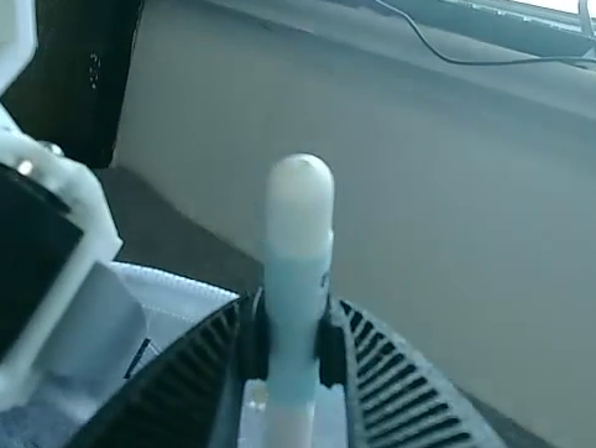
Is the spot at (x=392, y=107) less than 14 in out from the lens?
no

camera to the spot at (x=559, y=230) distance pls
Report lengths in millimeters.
400 mm

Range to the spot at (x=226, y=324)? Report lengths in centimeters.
11.4 cm

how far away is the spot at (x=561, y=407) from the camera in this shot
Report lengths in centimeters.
43.3 cm

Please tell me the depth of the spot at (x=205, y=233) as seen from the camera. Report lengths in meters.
0.648 m

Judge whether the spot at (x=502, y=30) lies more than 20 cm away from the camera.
yes

